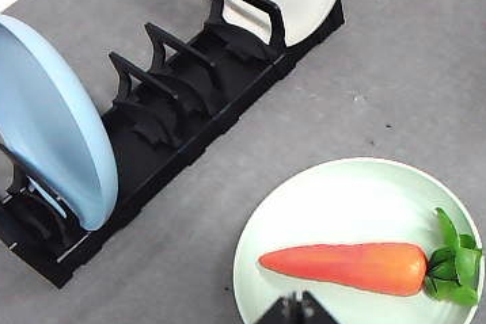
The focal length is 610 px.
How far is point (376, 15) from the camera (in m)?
0.68
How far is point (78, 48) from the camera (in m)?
0.75
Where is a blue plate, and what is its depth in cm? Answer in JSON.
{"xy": [40, 106], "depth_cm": 56.7}
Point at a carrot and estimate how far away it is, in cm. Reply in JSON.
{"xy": [390, 267], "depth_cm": 47.3}
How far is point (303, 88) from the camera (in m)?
0.64
